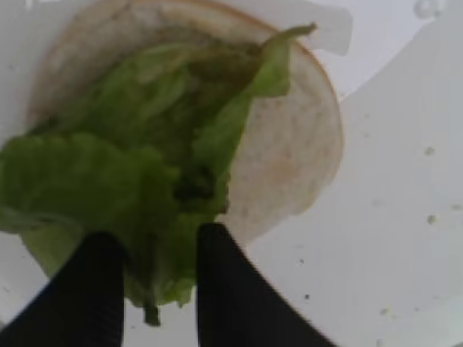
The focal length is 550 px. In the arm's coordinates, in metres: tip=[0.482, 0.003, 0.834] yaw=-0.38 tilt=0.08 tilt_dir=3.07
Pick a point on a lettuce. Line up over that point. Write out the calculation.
Lettuce: at (125, 166)
Going straight down, the gripper lands at: (173, 148)
Gap right in the image: about -0.007 m
Gap up in the image: about 0.024 m (as if seen from straight overhead; perspective puts the point's pixel below the landing spot)
Image right, in the arm's axes = (cos(yaw), sin(yaw)) = (cos(-0.38), sin(-0.38)) = (0.929, -0.371)
Image up, in the arm's axes = (-sin(yaw), cos(yaw)) = (0.371, 0.929)
Move = gap right * image right + gap up * image up = -0.007 * (0.929, -0.371) + 0.024 * (0.371, 0.929) = (0.002, 0.025) m
Target = tip + move = (0.482, 0.003) + (0.002, 0.025) = (0.484, 0.028) m
Length of the move = sqrt(0.002^2 + 0.025^2) = 0.025 m
Lined up already (within 0.02 m)? 0.025 >= 0.02, so no
